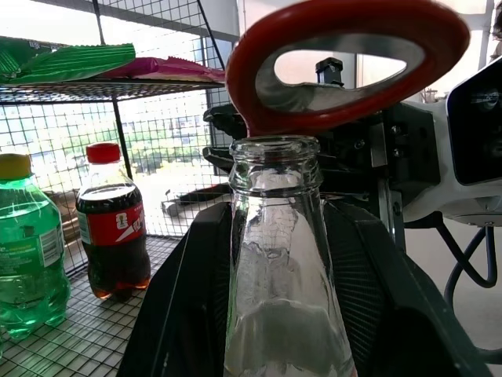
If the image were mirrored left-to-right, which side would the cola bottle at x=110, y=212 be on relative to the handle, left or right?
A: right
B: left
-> A
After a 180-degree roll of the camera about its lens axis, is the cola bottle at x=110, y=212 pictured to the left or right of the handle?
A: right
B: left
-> A
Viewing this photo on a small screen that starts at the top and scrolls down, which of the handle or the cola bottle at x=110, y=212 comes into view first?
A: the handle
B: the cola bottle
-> A
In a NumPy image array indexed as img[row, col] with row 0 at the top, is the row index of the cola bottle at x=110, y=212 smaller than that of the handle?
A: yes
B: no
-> B
